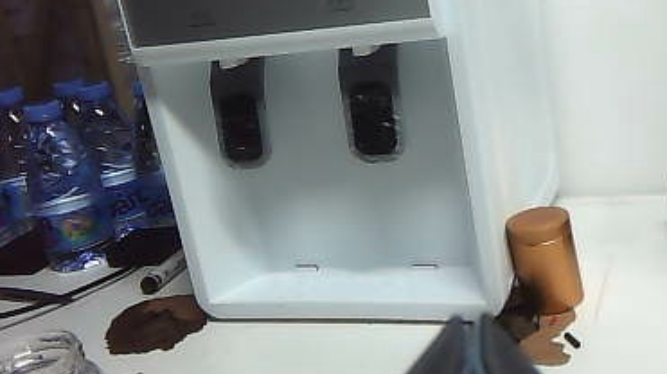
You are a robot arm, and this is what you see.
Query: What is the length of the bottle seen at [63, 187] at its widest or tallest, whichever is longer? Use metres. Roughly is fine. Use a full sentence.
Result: From one end to the other, the bottle seen at [63, 187] is roughly 0.16m.
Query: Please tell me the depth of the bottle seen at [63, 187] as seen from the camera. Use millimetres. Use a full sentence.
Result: Looking through the camera, the bottle seen at [63, 187] is about 786mm away.
